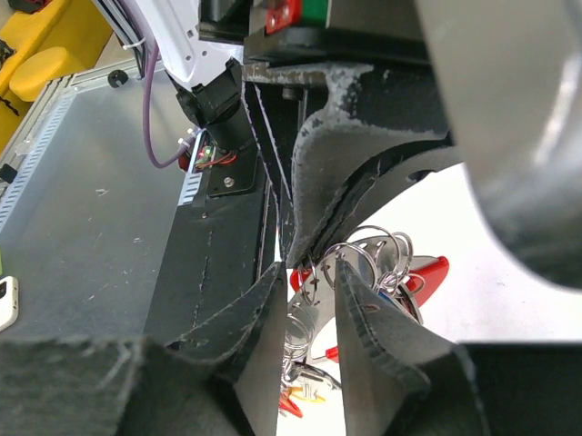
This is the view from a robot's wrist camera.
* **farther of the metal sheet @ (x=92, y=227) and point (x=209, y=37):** the metal sheet @ (x=92, y=227)
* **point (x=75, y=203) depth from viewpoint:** 64.0 centimeters
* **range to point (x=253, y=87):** 14.8 centimeters
